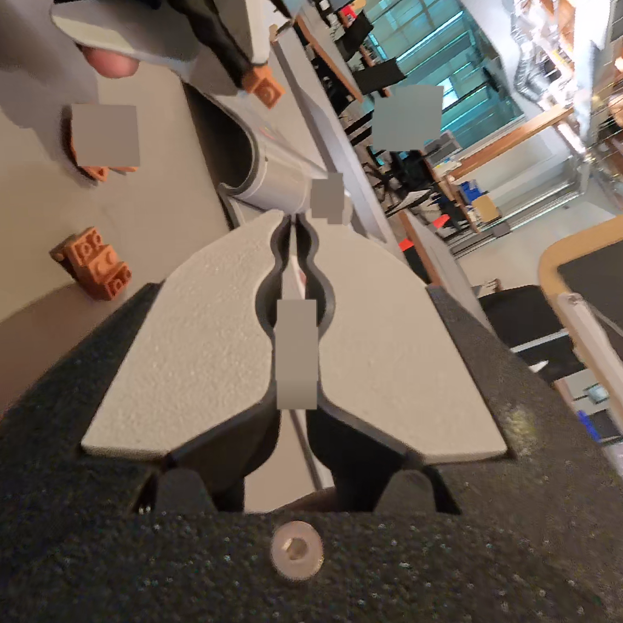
For my depth test, please say which of the studded orange cube seen at (264, 87) and the surface at (375, 446) is the farther object.
the studded orange cube seen at (264, 87)
Report the depth value at the surface at (22, 502). Measure in inches.
2.4 inches
The surface at (277, 187) or the surface at (153, 209): which one is farther away from the camera?
the surface at (277, 187)
Which is at less depth: the surface at (152, 216) or the surface at (354, 47)?
the surface at (152, 216)
Depth reading at the surface at (17, 233) in inches?
5.7 inches
